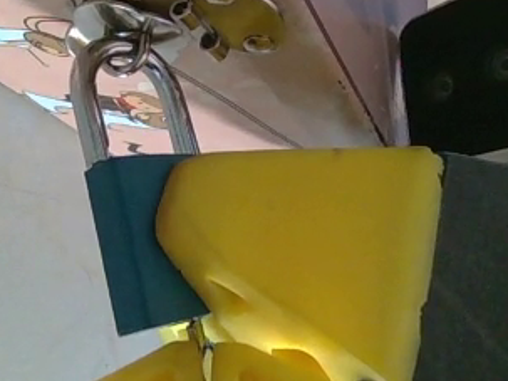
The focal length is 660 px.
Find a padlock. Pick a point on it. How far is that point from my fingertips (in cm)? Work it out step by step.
Where the fingertips would meet: at (208, 380), depth ≈ 9.4 cm
Padlock: at (153, 296), depth ≈ 9.1 cm
Forward = object depth - fingertip depth = 9.1 - 9.4 = -0.3 cm
Right of the fingertips ≈ -0.8 cm
Down from the fingertips ≈ -1.3 cm
Total distance = √(forward² + right² + down²) = √((-0.3)² + (-0.8)² + (-1.3)²) = 1.6 cm
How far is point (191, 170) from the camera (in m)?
0.10
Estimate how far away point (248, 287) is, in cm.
8.6
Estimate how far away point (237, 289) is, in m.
0.09
